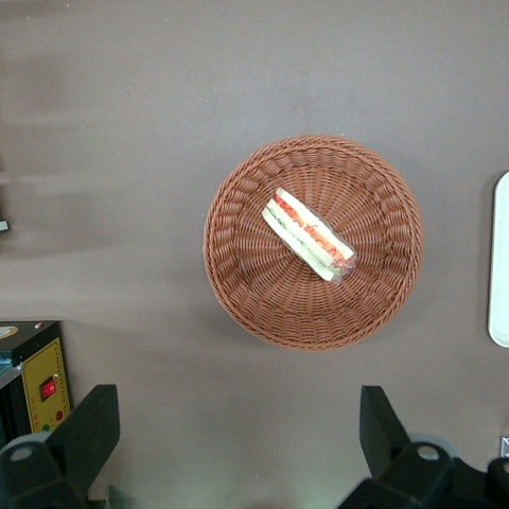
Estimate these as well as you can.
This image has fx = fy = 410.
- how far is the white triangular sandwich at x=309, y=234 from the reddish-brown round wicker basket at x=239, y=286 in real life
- 6 in
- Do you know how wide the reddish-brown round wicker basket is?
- 11 in
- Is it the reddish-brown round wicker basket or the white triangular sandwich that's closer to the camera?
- the white triangular sandwich
